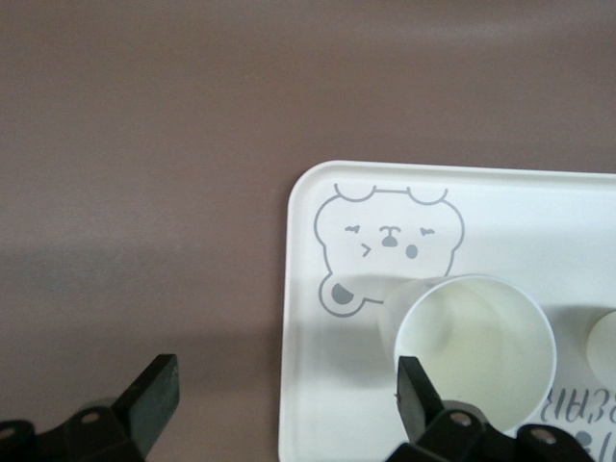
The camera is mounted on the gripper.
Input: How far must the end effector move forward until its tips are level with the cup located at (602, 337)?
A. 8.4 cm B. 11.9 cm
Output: A. 8.4 cm
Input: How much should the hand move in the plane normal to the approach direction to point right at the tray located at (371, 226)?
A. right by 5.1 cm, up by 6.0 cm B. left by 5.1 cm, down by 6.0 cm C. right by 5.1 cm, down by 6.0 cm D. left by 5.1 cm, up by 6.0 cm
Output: A. right by 5.1 cm, up by 6.0 cm
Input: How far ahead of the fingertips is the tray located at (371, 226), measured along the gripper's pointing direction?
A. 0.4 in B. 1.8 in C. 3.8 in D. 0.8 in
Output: C. 3.8 in
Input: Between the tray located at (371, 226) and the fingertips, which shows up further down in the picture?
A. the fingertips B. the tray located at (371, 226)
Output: A. the fingertips
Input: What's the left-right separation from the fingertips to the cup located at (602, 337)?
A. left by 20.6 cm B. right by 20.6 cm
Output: B. right by 20.6 cm
